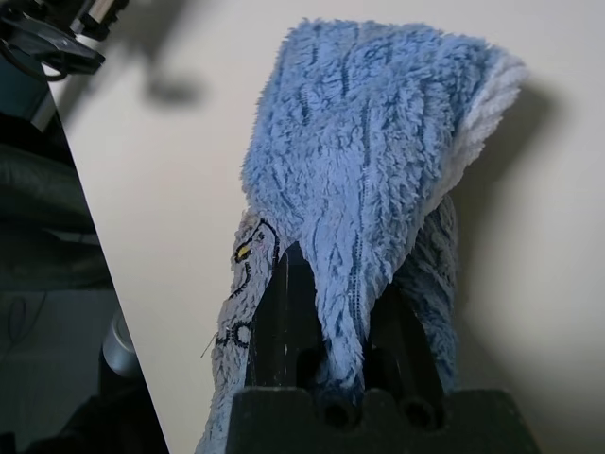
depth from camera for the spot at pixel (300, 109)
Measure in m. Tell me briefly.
Estimated at 0.114 m.

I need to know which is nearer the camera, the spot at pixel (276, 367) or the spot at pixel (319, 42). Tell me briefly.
The spot at pixel (276, 367).

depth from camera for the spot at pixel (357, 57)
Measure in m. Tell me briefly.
Around 0.108 m.

